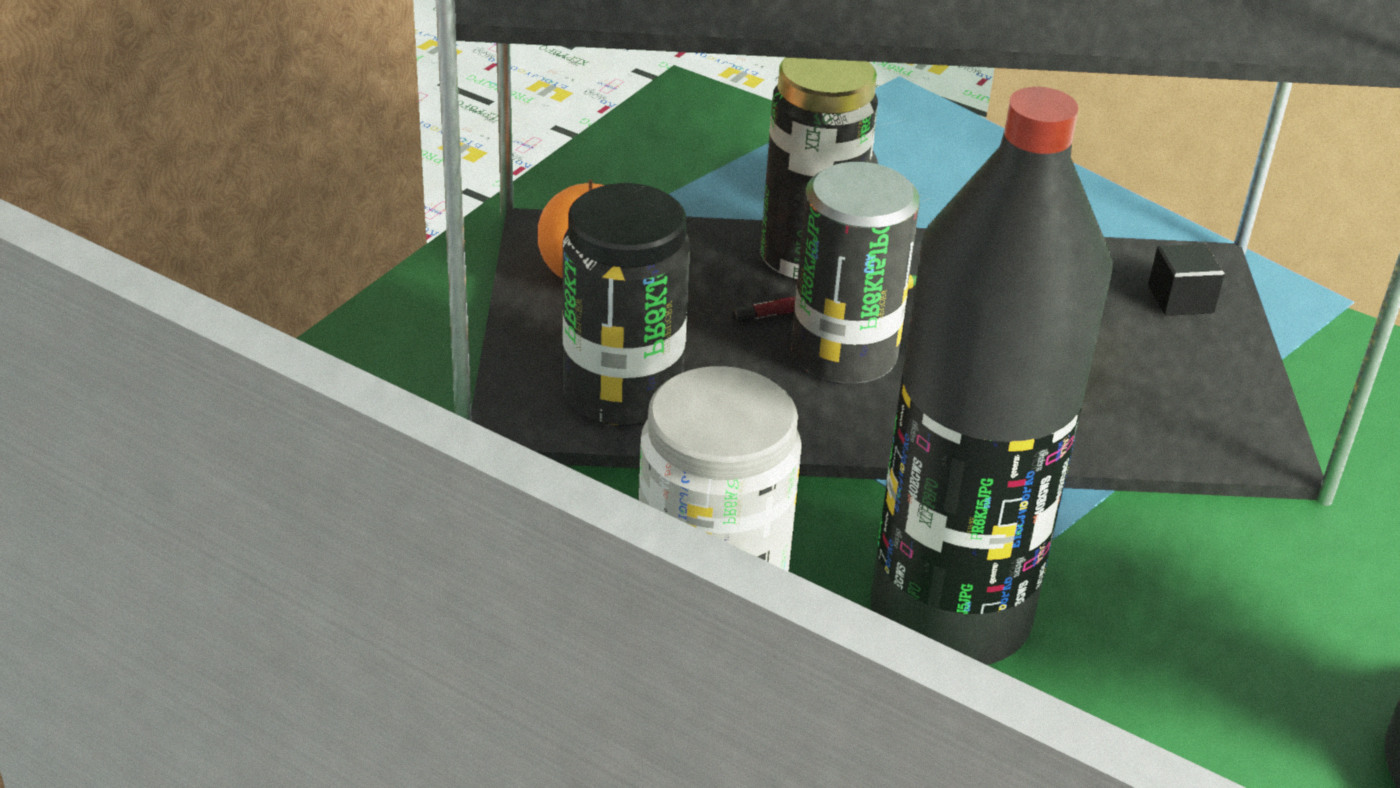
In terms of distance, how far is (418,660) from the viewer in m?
0.790

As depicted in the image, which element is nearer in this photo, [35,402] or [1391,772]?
[35,402]

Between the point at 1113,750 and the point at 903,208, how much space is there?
0.523 m

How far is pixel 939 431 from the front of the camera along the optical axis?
2.951 ft

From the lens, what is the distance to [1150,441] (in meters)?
1.121

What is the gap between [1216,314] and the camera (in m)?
1.223

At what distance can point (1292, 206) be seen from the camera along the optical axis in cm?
252.7

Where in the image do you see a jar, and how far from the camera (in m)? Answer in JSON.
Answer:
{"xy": [623, 300], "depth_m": 1.045}

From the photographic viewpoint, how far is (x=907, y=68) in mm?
3029

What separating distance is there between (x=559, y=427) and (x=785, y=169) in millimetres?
221

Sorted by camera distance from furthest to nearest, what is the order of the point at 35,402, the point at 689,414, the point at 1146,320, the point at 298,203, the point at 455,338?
1. the point at 298,203
2. the point at 1146,320
3. the point at 455,338
4. the point at 689,414
5. the point at 35,402

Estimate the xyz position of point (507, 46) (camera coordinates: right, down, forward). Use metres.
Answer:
(-0.122, -0.220, 1.200)

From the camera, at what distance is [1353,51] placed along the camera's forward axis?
0.937 meters

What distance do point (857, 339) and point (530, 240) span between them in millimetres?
253

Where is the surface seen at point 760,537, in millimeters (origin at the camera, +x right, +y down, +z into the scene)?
(30, 71, 933)

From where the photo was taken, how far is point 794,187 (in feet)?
3.876

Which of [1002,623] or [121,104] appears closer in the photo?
[1002,623]

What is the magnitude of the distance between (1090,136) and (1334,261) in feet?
1.214
